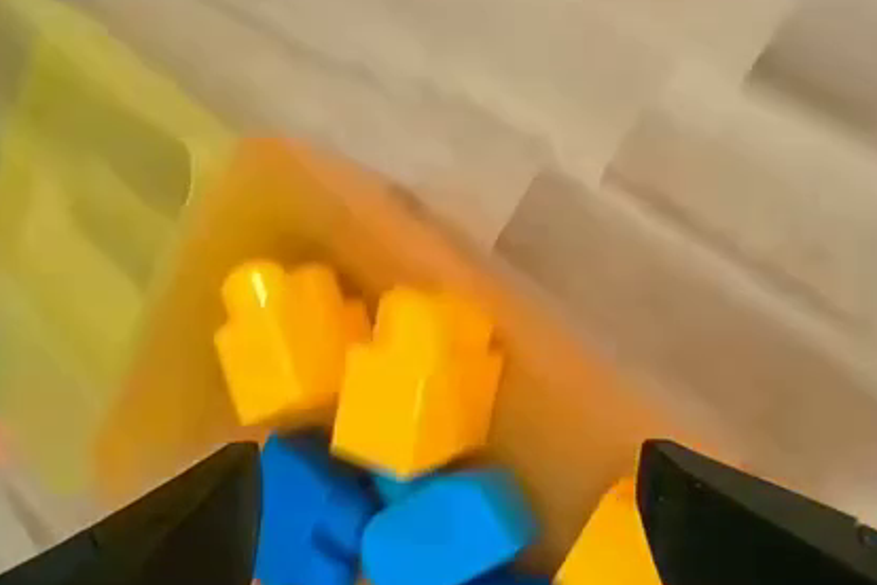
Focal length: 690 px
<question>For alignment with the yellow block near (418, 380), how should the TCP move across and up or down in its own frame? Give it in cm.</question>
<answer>0.3 to the left / 2.9 down</answer>
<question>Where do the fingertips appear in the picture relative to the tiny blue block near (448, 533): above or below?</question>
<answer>above</answer>
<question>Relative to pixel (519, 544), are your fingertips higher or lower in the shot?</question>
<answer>higher</answer>
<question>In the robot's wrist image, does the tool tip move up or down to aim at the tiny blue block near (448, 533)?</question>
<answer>down</answer>
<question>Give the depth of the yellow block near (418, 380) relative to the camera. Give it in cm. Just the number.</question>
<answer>21.6</answer>
